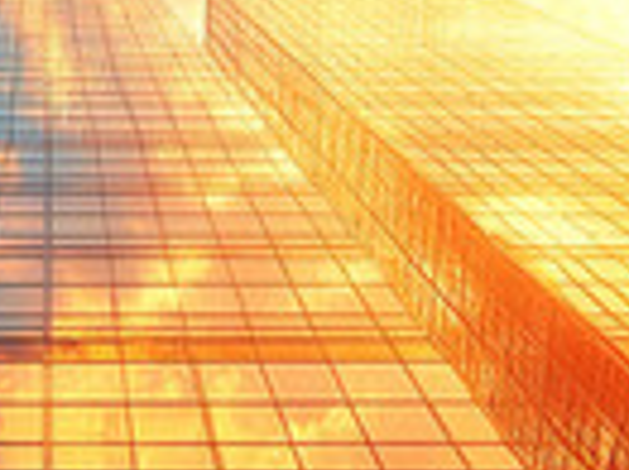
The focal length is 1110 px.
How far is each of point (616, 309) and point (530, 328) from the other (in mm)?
14880

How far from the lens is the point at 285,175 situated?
51227mm

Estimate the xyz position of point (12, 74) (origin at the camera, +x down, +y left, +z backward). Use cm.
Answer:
(-1050, 2060, -7155)

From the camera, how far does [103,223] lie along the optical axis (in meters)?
42.9

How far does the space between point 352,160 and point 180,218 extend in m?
20.3

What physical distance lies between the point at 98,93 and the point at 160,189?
2173 centimetres

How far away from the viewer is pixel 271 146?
56.7m

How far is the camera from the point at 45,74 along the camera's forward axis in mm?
72306

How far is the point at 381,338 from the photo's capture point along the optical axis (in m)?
33.8

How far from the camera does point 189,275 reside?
37792 mm

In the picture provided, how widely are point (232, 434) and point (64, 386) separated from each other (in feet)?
16.2

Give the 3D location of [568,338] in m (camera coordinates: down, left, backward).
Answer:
(2.74, -5.79, -30.08)

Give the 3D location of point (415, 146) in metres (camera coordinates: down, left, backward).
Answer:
(-4.64, -4.31, -65.33)

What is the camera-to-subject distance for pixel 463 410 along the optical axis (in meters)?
29.6

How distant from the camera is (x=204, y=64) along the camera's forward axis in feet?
257

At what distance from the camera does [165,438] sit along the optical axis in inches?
1040
